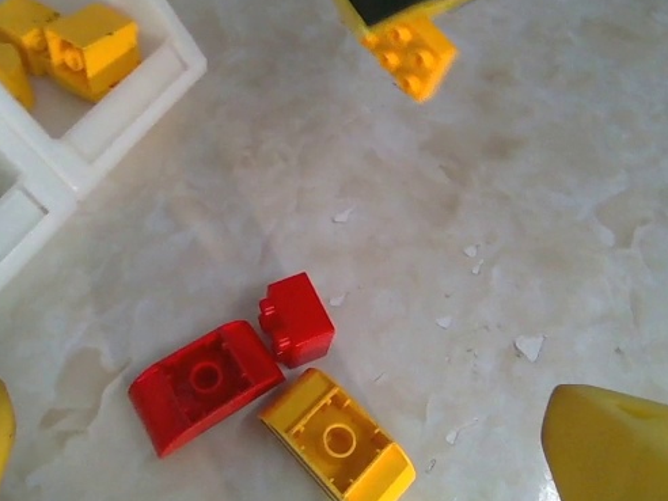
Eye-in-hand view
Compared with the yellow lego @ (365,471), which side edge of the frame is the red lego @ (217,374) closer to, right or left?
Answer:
Left
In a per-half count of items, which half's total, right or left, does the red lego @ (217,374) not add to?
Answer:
Right
